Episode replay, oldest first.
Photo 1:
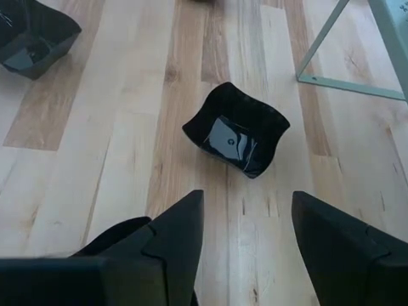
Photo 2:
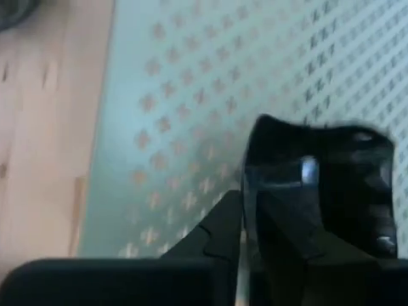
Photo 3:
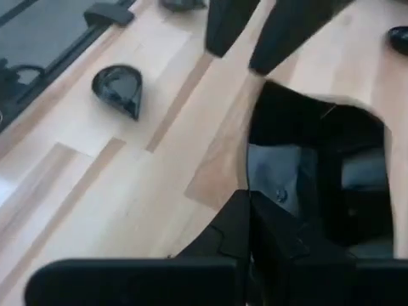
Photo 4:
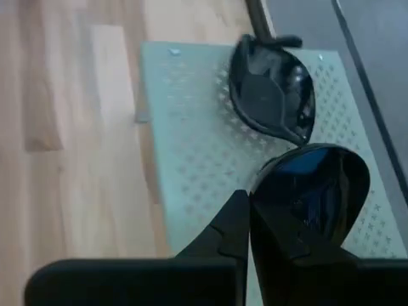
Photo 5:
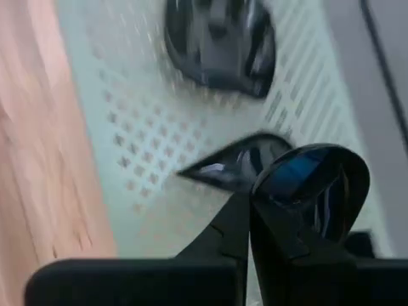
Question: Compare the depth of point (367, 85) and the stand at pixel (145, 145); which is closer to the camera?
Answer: The stand at pixel (145, 145)

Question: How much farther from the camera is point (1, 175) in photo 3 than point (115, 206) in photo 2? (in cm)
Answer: 14.1 centimeters

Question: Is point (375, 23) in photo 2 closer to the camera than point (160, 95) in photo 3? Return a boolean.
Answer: True

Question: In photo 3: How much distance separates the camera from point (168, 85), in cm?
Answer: 29.6 centimeters

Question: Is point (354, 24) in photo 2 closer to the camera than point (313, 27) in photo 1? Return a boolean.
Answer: True

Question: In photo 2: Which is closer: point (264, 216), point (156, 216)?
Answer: Point (264, 216)

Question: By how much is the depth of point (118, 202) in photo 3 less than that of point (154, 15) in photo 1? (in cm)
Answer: 15.6 centimeters

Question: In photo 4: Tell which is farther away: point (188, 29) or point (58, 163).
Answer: Point (188, 29)

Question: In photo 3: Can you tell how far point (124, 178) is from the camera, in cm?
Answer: 24.1 centimeters

